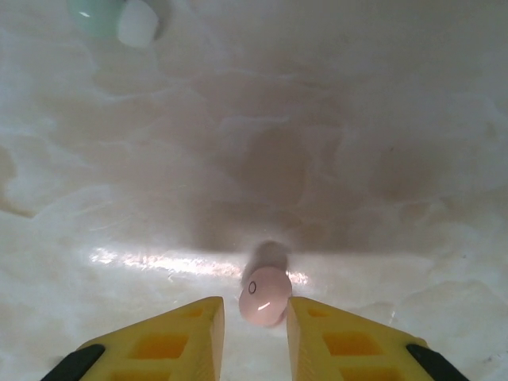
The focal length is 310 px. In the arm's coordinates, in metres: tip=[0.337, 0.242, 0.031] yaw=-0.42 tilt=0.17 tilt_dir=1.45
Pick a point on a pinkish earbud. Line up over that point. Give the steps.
Pinkish earbud: pixel (267, 291)
Going straight down, the gripper lands at: (257, 294)
Gap right in the picture ≈ 0.003 m
Gap up in the picture ≈ 0.001 m
Picture right, in the arm's axes = (cos(yaw), sin(yaw)) = (cos(-0.42), sin(-0.42)) = (0.913, -0.408)
Picture up, in the arm's axes = (-sin(yaw), cos(yaw)) = (0.408, 0.913)
Move = gap right × picture right + gap up × picture up = 0.003 × (0.913, -0.408) + 0.001 × (0.408, 0.913) = (0.003, 0.000) m
New position = tip + move = (0.337, 0.242) + (0.003, 0.000) = (0.340, 0.242) m
Distance to move = √(0.003² + 0.000²) = 0.003 m
Lined up before the move (within 0.02 m)? 0.003 < 0.02, so yes
